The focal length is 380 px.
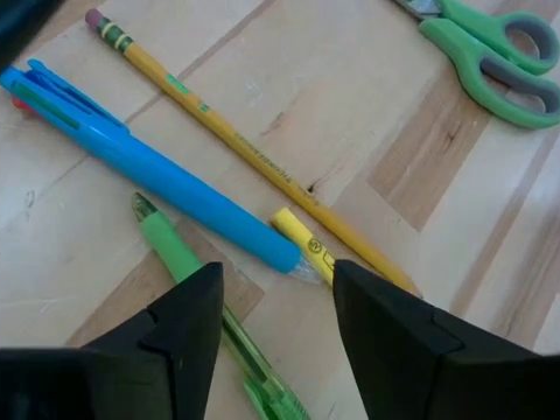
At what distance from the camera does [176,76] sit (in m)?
0.162

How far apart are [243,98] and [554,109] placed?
19.7cm

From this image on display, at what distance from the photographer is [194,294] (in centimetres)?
8.1

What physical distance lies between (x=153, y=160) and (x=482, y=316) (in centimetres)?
17.7

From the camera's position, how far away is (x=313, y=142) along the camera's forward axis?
18.2 cm

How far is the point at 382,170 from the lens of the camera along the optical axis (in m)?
0.194

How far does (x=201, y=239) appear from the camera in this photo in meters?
0.152

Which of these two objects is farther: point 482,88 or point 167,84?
point 482,88

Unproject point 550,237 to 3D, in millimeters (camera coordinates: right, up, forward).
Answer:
(154, -16, 229)

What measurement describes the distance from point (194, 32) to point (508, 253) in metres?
0.198

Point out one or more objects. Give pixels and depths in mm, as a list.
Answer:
- yellow pencil (230, 132): 162 mm
- blue pen (145, 169): 139 mm
- green pen (176, 252): 139 mm

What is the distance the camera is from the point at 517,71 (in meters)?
0.233

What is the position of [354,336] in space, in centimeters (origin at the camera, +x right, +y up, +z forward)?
(1.7, -3.0, 9.1)

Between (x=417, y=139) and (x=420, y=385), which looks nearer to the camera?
(x=420, y=385)

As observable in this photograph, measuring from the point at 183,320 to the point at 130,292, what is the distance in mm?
80

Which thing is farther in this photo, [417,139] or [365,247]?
[417,139]

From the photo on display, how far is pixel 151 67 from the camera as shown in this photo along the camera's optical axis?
0.507 ft

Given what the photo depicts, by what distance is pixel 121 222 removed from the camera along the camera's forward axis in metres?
0.141
